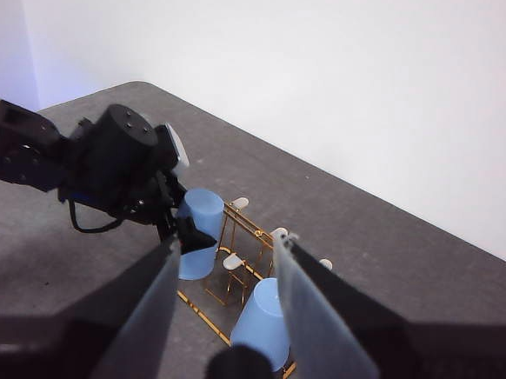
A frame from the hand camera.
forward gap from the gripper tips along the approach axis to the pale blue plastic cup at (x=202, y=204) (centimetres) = 30
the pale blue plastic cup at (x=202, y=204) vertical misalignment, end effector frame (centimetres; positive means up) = -13
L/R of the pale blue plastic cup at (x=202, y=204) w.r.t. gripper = left
